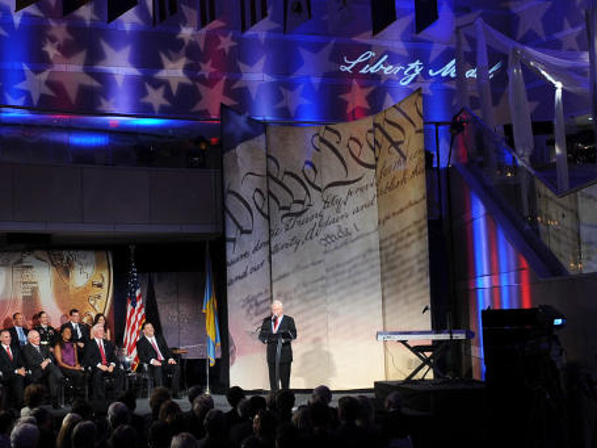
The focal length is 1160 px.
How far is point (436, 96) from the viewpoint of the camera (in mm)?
25698

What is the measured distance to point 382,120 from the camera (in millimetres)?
18662

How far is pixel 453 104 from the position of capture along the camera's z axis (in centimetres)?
2594

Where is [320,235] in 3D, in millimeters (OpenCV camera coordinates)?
(339, 179, 18665)

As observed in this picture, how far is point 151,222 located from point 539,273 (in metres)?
6.89

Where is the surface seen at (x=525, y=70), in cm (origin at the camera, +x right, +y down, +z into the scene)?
(477, -327, 2504)

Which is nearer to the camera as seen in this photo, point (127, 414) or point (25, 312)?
point (127, 414)

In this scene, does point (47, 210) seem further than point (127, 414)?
Yes

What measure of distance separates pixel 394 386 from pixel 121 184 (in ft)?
17.7

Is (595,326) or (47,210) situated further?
(47,210)

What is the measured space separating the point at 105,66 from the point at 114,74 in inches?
9.7

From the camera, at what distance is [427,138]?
20.8 m

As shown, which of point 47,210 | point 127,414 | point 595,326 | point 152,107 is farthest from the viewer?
point 152,107

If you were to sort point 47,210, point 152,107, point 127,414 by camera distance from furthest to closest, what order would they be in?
point 152,107, point 47,210, point 127,414

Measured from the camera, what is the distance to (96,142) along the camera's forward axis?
17912mm

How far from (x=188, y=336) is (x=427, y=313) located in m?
5.06

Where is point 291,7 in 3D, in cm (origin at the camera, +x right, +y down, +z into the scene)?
(-11, -370, 1965)

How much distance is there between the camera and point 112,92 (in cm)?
2295

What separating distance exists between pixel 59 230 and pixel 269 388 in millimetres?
4020

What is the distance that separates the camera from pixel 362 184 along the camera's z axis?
1878cm

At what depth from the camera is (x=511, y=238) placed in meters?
15.0

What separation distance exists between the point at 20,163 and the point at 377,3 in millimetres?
7070

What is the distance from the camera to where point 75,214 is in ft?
57.1
